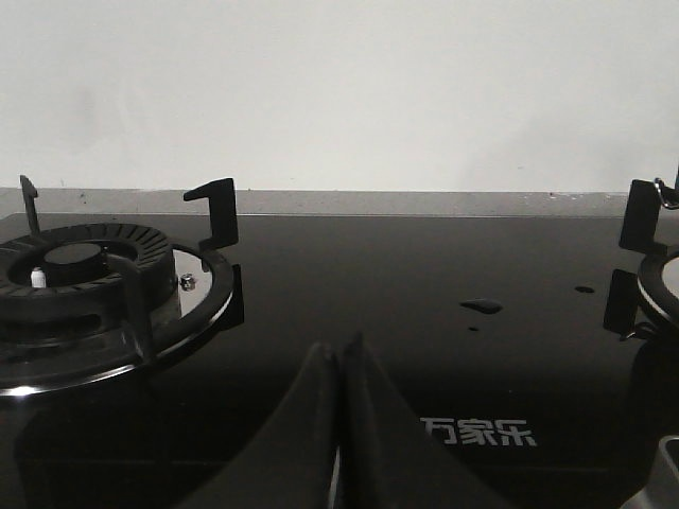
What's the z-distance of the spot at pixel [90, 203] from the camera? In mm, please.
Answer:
Approximately 521 mm.
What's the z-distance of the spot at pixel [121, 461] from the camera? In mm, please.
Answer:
Approximately 208 mm.
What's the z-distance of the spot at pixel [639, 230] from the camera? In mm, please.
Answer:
Approximately 362 mm.
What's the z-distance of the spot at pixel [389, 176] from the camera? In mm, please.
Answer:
Approximately 557 mm.
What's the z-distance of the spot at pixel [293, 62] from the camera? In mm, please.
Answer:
Approximately 516 mm.
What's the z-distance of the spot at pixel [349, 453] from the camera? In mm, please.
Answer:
Approximately 85 mm.
